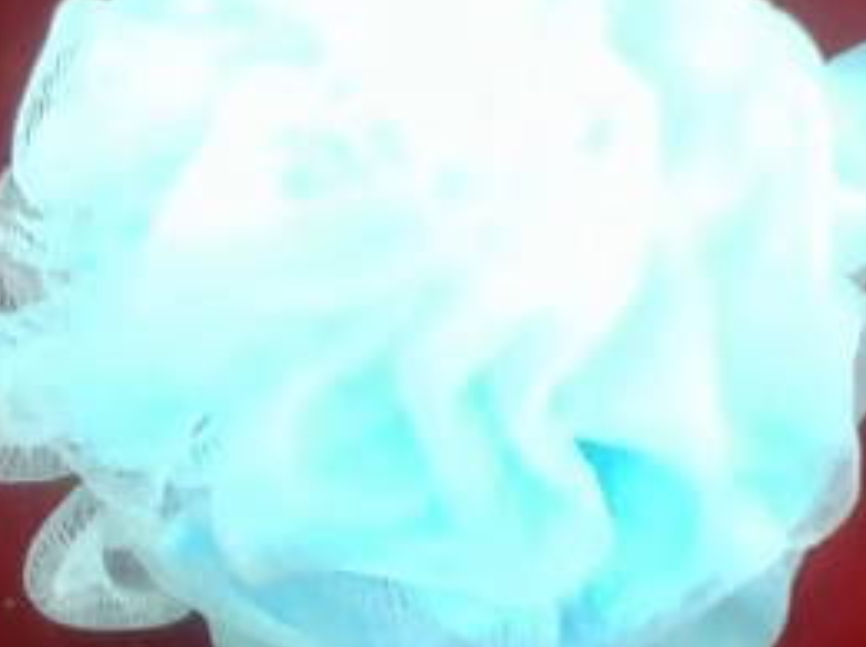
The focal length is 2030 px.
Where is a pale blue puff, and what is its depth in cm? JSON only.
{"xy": [416, 270], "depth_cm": 26.9}
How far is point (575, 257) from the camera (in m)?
0.272
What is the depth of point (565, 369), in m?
0.272
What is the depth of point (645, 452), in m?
0.288
